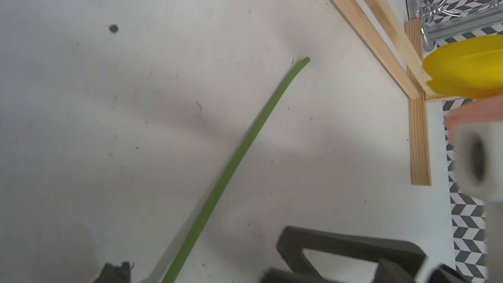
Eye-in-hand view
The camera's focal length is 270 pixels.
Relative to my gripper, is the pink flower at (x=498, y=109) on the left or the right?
right
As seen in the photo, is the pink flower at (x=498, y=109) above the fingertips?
yes
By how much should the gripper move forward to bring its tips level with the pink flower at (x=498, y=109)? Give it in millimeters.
52 millimeters
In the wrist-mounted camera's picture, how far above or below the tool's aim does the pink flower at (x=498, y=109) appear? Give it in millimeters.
34 millimeters up
